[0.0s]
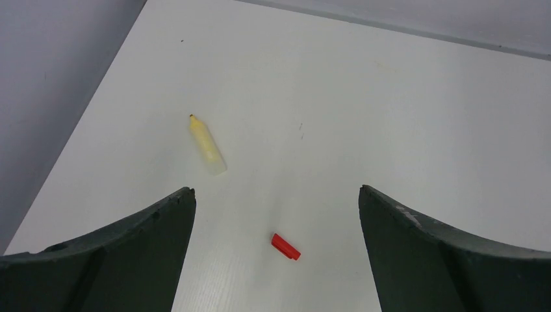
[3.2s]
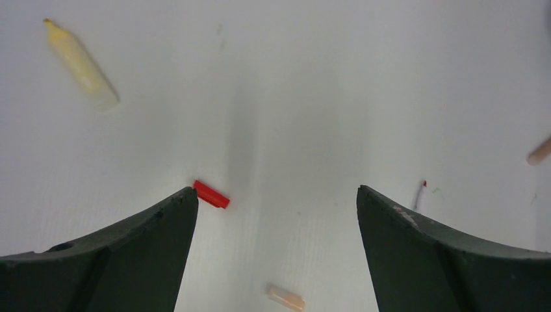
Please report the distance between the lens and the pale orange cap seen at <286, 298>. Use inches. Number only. 11.6
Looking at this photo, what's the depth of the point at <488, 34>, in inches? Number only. 14.0
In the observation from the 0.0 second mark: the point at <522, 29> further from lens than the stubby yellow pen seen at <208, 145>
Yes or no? yes
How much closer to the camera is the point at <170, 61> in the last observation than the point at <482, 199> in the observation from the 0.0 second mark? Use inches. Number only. 4.1
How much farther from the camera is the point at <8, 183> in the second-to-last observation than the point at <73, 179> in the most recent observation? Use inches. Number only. 3.9
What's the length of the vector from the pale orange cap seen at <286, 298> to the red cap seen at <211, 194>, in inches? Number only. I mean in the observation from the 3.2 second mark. 5.3
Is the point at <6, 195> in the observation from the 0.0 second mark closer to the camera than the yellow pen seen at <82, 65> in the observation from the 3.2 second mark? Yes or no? no
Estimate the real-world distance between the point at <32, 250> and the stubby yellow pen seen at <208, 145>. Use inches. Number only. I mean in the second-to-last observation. 9.8
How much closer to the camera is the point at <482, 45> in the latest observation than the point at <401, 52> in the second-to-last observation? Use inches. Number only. 5.8
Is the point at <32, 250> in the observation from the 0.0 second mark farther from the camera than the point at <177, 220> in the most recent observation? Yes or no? yes
